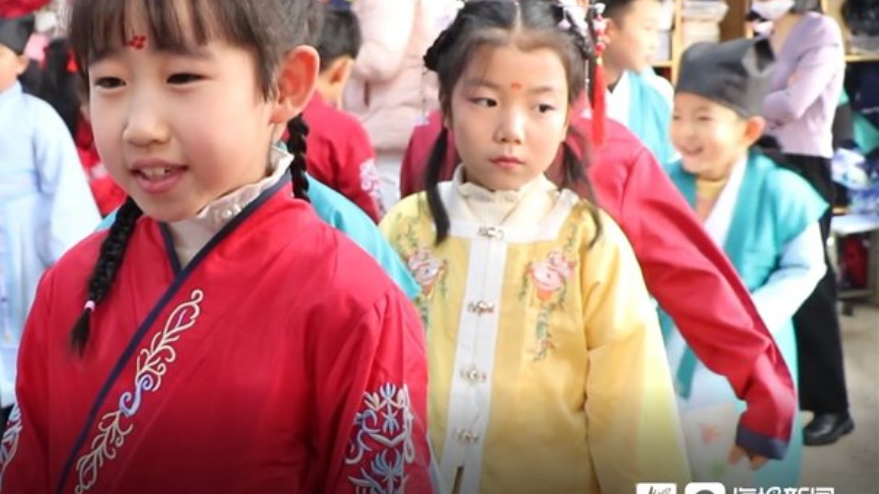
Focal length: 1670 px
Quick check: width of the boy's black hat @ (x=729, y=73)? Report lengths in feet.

It's about 0.6 ft across.

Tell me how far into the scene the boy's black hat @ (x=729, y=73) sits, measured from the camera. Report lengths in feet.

Close to 11.3 ft.

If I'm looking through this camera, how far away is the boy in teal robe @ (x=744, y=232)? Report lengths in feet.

The depth is 11.6 ft.

